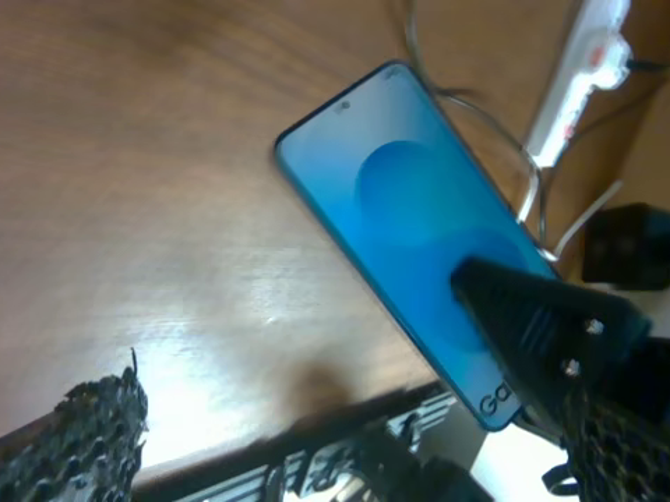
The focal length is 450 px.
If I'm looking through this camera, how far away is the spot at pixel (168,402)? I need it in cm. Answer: Roughly 34.1cm from the viewpoint.
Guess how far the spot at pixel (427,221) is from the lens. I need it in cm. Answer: 19.6cm, roughly.
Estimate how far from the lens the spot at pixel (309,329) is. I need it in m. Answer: Maybe 0.411m.
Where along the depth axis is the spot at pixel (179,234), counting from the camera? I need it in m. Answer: It's 0.290m away.
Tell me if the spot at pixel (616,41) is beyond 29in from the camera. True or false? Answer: false
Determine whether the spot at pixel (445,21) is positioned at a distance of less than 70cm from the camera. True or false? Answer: true
